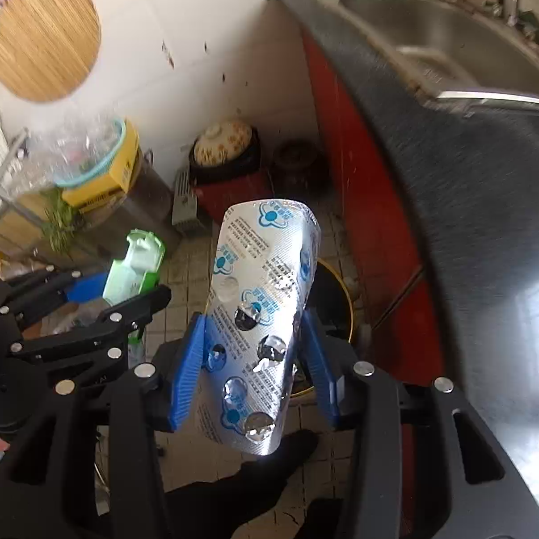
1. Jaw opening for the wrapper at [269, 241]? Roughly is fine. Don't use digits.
thirty-nine millimetres
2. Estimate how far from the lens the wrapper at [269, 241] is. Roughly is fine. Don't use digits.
one hundred twenty millimetres
